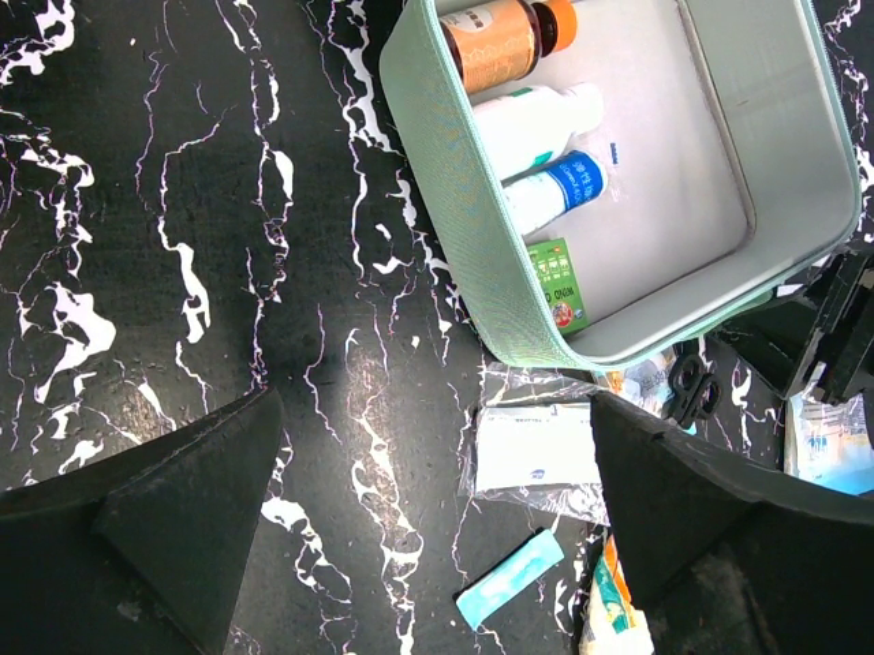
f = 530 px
lateral correction for the bottle near column 526, row 126: right
fingertip approach offset of the bottle near column 526, row 126 (millimeters): 194
